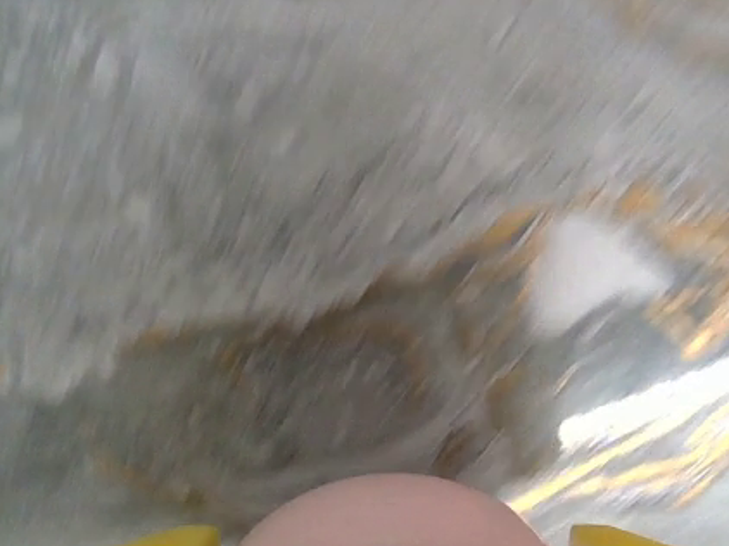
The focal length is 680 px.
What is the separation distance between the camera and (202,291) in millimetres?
97

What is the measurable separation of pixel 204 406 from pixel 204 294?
1.7cm

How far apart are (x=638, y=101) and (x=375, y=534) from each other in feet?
0.224

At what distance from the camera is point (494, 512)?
78 millimetres

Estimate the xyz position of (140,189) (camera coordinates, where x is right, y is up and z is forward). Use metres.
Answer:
(-0.030, 0.011, 0.093)

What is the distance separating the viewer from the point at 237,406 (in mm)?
101

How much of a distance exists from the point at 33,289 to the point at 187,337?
0.022 metres

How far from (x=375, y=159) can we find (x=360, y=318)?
0.023 metres

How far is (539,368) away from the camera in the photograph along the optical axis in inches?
4.04

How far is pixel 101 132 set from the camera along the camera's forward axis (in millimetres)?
91

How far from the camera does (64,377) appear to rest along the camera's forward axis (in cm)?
9.8

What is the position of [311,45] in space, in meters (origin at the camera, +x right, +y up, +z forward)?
(-0.007, 0.030, 0.091)

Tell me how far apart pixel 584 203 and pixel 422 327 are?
0.030 m

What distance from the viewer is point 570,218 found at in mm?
98

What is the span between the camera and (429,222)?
0.317ft

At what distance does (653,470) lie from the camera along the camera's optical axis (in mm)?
108

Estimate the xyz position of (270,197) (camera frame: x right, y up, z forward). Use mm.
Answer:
(-13, 10, 95)
